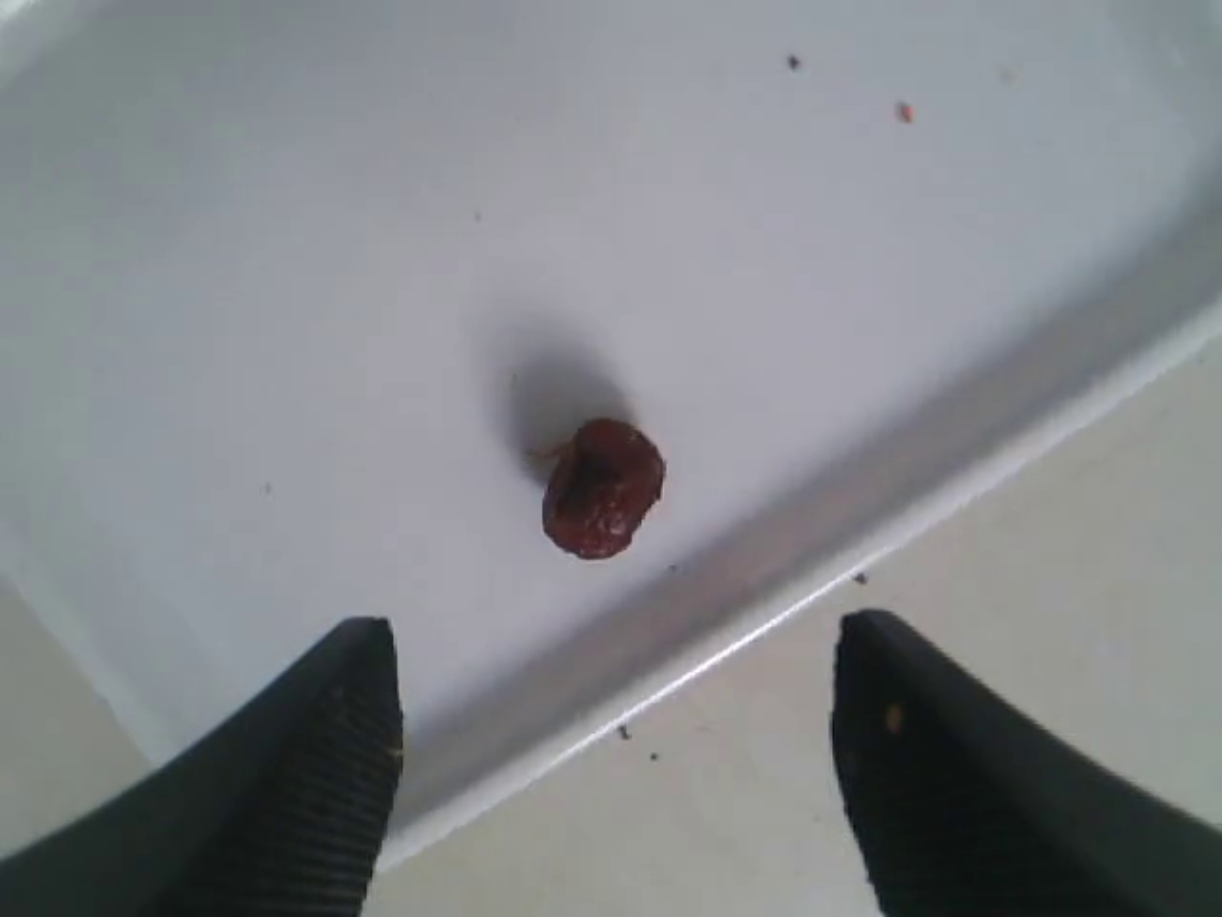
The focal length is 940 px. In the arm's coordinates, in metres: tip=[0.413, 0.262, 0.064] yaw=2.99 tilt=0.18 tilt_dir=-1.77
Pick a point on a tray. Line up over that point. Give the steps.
Tray: pixel (337, 253)
Going straight down, the gripper lands at: (607, 544)
Gap right in the image ≈ -0.055 m
Gap up in the image ≈ 0.053 m
Image right, in the arm's axes = (cos(yaw), sin(yaw)) = (cos(2.99), sin(2.99)) = (-0.989, 0.151)
Image up, in the arm's axes = (-sin(yaw), cos(yaw)) = (-0.151, -0.989)
Move = gap right * image right + gap up * image up = -0.055 * (-0.989, 0.151) + 0.053 * (-0.151, -0.989) = (0.046, -0.061) m
Goal = tip + move = (0.413, 0.262) + (0.046, -0.061) = (0.459, 0.201) m
Length of the move = sqrt(0.046^2 + (-0.061)^2) = 0.076 m
Lined up before the move (within 0.02 m)? 0.076 >= 0.02, so no
